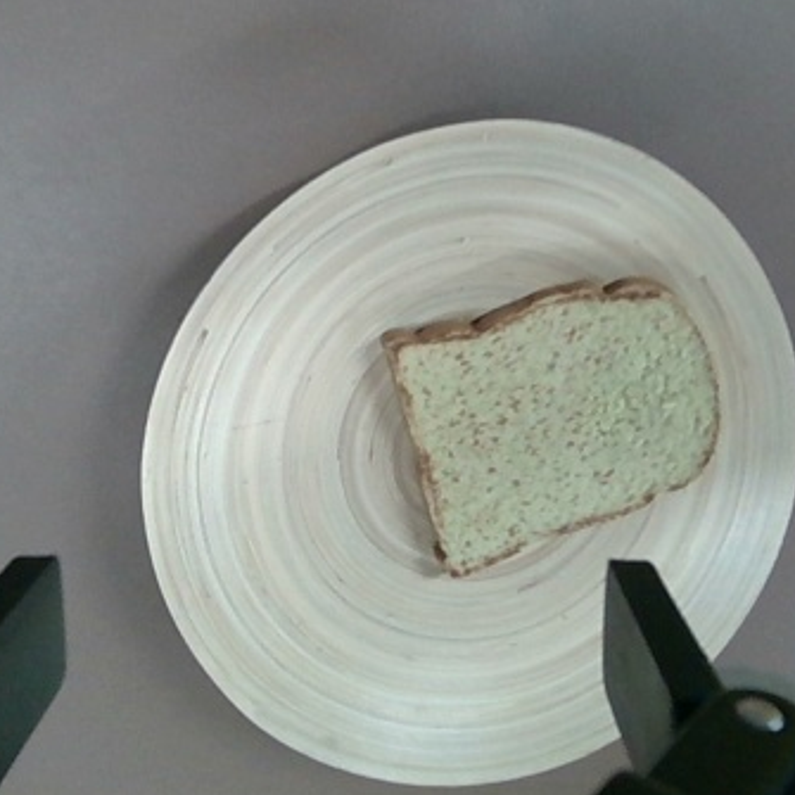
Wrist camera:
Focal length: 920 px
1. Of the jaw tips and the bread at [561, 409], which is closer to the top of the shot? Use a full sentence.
The bread at [561, 409] is nearer the top of the shot than the jaw tips.
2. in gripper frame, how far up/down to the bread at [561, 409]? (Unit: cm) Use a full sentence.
The up/down offset of the bread at [561, 409] from the tool axis, in the gripper's frame, is 2.5 cm down.
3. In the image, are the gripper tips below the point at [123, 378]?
Yes.
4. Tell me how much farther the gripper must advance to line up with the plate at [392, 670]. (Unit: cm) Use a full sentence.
The plate at [392, 670] lies ahead of the gripper tips, along the gripper axis, by 25.5 cm.
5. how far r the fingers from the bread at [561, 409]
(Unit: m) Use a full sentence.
The distance separating the bread at [561, 409] from the fingertips is 0.267 m.
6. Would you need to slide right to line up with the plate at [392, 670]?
Yes
